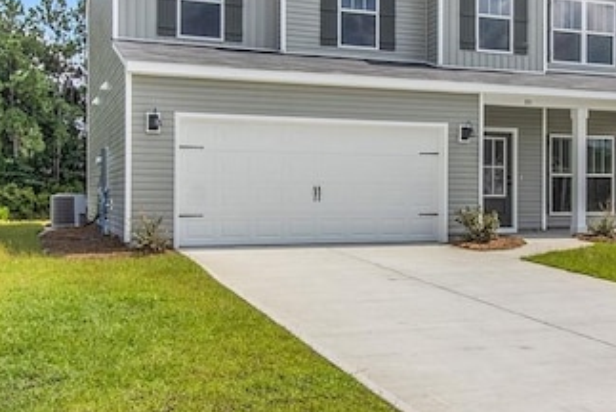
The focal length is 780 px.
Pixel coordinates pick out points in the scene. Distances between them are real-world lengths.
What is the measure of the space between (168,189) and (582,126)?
8.62 metres

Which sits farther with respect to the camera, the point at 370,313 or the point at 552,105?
the point at 552,105

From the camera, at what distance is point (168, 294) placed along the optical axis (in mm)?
8732

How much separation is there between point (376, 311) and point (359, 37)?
10.1m

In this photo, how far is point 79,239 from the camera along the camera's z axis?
611 inches

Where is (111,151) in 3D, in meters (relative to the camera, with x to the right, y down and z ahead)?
(-3.95, -1.09, 16.25)

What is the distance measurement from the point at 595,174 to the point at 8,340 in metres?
15.4

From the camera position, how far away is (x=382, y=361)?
235 inches

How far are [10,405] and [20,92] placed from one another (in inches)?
1382

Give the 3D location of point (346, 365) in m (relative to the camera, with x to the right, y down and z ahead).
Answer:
(0.29, 1.19, 5.81)

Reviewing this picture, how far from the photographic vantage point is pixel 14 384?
5318 millimetres

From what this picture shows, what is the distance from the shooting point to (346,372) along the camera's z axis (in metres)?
5.54

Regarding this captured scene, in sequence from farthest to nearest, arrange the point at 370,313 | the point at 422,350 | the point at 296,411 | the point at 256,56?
the point at 256,56
the point at 370,313
the point at 422,350
the point at 296,411

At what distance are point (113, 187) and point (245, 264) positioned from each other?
5.30m

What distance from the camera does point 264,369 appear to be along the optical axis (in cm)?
557

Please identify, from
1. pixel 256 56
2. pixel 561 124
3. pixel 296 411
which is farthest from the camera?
pixel 561 124

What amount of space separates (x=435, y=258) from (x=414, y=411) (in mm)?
7926

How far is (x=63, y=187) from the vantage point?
34.5 metres

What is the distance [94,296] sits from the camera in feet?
28.4

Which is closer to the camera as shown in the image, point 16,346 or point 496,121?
point 16,346

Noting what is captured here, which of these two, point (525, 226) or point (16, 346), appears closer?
point (16, 346)

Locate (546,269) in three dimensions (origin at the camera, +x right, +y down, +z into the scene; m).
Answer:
(3.52, 0.94, 11.27)

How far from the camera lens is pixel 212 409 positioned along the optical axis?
4.63 m
